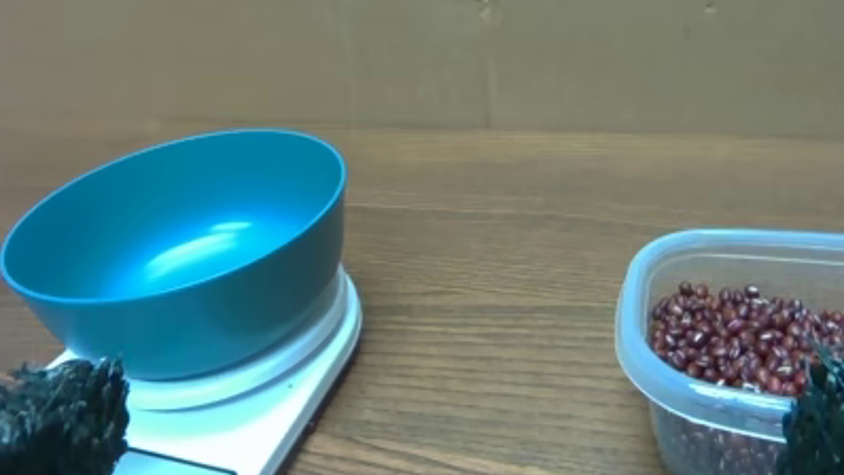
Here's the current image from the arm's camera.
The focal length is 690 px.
Which side of the photo is the blue bowl at (170, 261) not on, right or left? -> right
Which half of the picture would contain the part of the white scale at (219, 425), left or right, after a flip that keeps the top and bottom edges where they are? -> right
